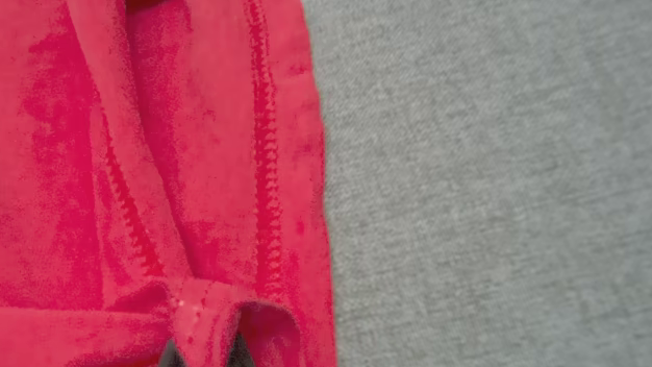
[request] Give me the range from the camera to the spot at (x=618, y=237).
[reply] 109 millimetres
[request] how far away is the spot at (x=314, y=187) from the spot at (x=390, y=28)
[reply] 48 millimetres
[request] Which is further off, the spot at (x=390, y=28) or the spot at (x=214, y=235)?
[reply] The spot at (x=390, y=28)
[request] Could you check if the spot at (x=257, y=303) is closer to the camera than 71 millimetres?
[reply] No
